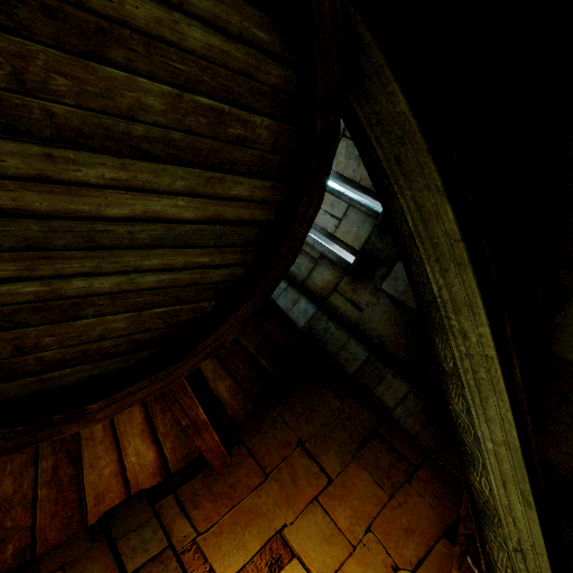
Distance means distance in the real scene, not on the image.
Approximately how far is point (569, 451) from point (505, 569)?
9.21 ft

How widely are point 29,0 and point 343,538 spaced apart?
5.35 meters

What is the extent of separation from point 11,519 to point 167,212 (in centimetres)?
338

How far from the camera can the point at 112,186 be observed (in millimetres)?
2042

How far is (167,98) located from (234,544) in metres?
4.79

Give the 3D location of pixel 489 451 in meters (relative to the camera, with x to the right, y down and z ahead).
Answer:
(1.22, 0.99, 2.14)

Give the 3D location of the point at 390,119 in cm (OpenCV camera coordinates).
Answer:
(71, -114, 244)

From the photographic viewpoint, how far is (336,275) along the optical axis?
19.3 ft

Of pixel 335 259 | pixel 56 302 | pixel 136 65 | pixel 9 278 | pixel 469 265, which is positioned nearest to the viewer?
pixel 136 65

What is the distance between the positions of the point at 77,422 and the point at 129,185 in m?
1.74

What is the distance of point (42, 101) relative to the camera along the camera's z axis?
5.37 ft

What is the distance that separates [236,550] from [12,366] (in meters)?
3.55

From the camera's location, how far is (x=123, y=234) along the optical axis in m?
2.25

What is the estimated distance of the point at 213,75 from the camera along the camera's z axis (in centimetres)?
207

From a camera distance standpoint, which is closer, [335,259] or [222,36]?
[222,36]

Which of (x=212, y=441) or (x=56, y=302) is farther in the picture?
(x=212, y=441)

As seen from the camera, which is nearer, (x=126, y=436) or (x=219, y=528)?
(x=126, y=436)

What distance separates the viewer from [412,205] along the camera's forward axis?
2440 mm

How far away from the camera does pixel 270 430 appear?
5.24 m

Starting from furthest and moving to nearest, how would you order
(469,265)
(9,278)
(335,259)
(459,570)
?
(335,259), (459,570), (469,265), (9,278)

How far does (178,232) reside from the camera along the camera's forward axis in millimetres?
2501

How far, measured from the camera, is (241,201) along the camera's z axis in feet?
8.90

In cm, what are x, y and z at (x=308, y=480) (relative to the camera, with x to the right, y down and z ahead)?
(30, 257, 475)
